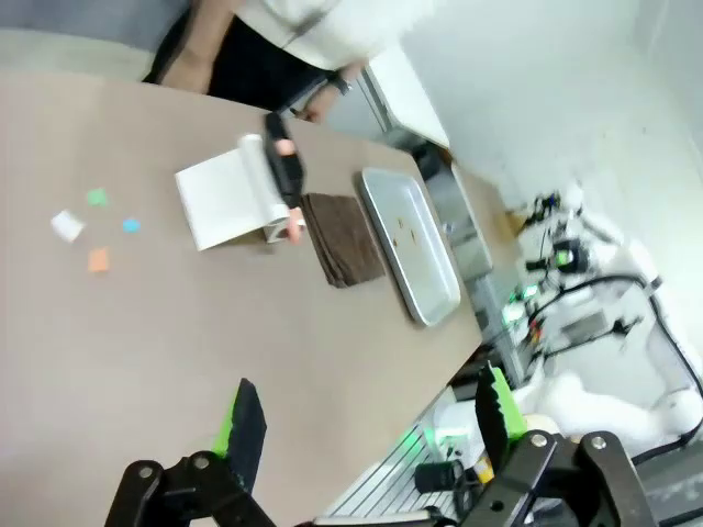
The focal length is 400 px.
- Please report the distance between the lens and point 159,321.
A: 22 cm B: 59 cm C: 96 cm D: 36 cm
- D
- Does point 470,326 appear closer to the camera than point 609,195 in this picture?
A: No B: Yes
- B
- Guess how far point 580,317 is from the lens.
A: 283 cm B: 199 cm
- A
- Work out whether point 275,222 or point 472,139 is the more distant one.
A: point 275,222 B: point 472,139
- B
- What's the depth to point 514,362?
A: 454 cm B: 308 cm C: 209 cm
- C
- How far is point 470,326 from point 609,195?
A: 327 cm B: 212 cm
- A
